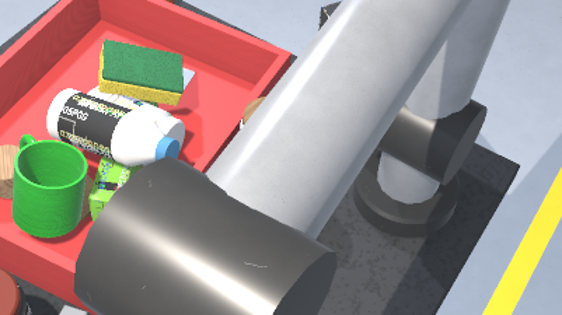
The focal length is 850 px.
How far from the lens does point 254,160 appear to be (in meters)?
0.48

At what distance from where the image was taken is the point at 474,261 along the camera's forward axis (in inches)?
71.20

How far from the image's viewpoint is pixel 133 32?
3.938ft

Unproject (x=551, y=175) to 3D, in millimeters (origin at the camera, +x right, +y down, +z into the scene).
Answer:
(637, 43, 1973)

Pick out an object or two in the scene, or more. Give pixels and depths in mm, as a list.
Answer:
- sponge (140, 73): 1032 mm

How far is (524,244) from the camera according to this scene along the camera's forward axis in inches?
27.99

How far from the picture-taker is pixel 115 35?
119.6 cm

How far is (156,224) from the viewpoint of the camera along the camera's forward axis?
438 millimetres

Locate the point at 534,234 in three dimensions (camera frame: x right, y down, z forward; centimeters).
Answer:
(21.8, 6.6, 71.8)

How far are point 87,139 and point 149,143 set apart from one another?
0.07 meters

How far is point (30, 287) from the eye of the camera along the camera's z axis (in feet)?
3.09

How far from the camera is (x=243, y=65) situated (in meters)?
1.14
